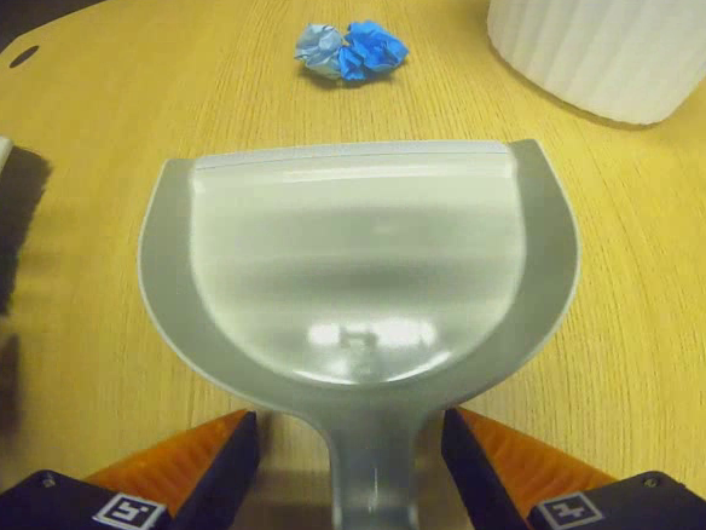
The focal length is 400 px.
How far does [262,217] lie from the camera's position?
16.0 cm

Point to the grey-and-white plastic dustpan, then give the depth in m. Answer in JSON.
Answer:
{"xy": [357, 265], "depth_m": 0.153}

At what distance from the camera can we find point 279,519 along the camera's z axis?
0.121m

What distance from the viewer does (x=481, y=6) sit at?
0.753 feet

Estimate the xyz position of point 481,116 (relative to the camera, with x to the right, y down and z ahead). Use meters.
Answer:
(0.068, -0.088, 0.182)

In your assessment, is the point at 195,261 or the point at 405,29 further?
the point at 405,29

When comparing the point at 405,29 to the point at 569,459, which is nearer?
the point at 569,459

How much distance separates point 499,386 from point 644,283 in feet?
0.304

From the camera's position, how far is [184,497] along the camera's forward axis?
0.079 meters

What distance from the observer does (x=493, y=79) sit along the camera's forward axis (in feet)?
0.637

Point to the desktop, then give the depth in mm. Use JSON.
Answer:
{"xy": [665, 293], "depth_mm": 143}

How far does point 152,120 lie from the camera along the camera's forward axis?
0.192 meters

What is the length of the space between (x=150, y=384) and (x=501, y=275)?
0.155m

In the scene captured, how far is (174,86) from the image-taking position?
20.2 cm

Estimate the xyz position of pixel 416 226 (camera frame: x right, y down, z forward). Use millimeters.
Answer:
(26, -18, 158)

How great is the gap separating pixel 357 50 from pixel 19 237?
231 mm

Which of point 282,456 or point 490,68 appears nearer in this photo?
point 282,456

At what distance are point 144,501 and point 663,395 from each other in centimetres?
20.2

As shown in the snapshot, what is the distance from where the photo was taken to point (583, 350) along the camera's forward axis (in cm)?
13.7
